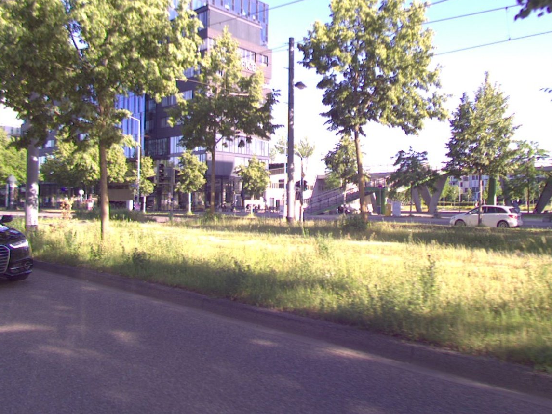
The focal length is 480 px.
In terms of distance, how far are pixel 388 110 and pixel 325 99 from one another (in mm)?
4006

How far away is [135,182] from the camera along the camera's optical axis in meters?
52.3

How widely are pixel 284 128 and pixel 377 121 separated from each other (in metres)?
6.41

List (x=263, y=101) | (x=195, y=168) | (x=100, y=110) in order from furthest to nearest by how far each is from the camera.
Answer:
(x=195, y=168), (x=263, y=101), (x=100, y=110)

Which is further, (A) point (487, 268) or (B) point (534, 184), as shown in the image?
(B) point (534, 184)

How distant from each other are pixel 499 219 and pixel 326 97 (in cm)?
1397

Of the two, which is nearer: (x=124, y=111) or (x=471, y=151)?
(x=124, y=111)

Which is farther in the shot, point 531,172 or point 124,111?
point 531,172

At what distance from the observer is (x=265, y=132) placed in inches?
970

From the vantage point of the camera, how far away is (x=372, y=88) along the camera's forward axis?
828 inches

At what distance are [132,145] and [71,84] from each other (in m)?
3.11

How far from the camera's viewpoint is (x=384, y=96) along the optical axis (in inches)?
810

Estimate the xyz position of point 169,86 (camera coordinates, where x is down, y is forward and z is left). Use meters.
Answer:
(-2.52, 10.41, 2.28)

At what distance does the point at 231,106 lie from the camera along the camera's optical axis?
2327 cm

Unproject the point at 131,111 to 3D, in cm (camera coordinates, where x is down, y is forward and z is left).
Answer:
(-229, 1192, 351)

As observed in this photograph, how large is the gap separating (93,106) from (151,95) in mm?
1868

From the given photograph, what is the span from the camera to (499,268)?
8.84 metres

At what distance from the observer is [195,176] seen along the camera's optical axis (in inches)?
1824

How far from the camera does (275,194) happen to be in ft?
253

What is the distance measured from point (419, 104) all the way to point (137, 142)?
1204cm

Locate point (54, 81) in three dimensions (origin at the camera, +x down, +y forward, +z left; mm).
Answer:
(-2389, 9589, 4322)

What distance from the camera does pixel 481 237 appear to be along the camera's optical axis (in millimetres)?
14595

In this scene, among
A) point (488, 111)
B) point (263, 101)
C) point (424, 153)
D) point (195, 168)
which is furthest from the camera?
point (424, 153)
